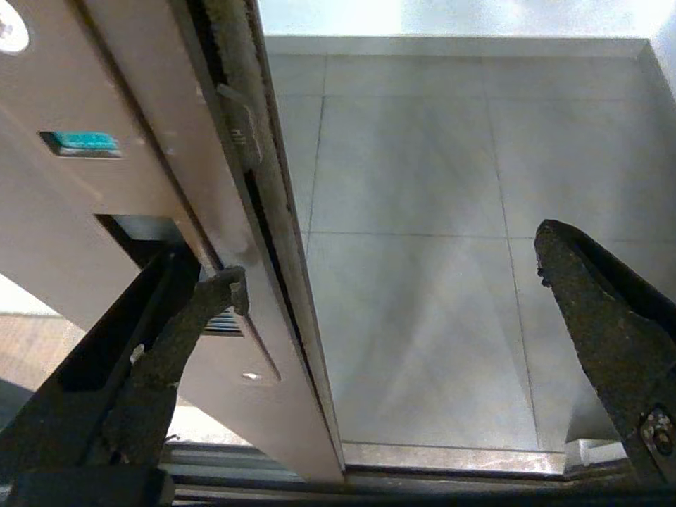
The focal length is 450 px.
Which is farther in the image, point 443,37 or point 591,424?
point 443,37

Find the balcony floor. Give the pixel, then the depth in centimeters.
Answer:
[431,212], 130.7 centimeters

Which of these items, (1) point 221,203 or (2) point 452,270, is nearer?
(1) point 221,203

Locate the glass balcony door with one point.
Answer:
(94, 175)

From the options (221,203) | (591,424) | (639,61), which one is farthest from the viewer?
(639,61)

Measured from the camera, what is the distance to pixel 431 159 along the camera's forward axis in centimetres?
138.1

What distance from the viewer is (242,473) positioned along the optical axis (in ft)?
3.56

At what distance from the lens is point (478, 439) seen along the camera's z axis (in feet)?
3.58

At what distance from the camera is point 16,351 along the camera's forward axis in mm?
1221

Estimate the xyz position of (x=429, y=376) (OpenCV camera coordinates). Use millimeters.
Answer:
(232, 312, 1146)

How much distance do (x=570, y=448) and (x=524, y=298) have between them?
0.37 metres

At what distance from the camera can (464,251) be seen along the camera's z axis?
125.7 centimetres

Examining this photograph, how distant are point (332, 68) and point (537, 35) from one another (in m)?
0.72

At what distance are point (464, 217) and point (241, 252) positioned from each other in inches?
45.00

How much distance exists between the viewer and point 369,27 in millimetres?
1619

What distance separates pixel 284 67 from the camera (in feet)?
5.21

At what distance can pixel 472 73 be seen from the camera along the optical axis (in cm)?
151.2

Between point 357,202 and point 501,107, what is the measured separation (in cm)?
57.4

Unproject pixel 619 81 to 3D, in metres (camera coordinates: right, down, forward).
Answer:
(0.914, -0.561, 1.464)
